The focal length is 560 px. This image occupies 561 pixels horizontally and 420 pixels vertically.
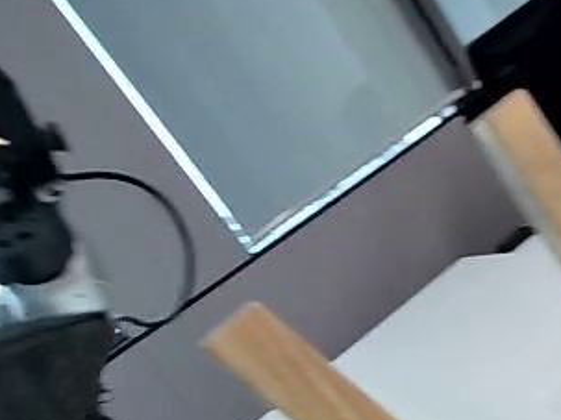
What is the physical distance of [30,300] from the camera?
0.37 m

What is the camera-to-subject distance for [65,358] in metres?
0.09

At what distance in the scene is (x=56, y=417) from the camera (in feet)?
0.27

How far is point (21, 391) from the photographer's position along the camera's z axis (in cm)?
7.6

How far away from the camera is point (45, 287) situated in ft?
1.21

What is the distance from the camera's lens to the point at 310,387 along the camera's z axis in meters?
0.23

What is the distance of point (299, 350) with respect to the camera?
230 mm
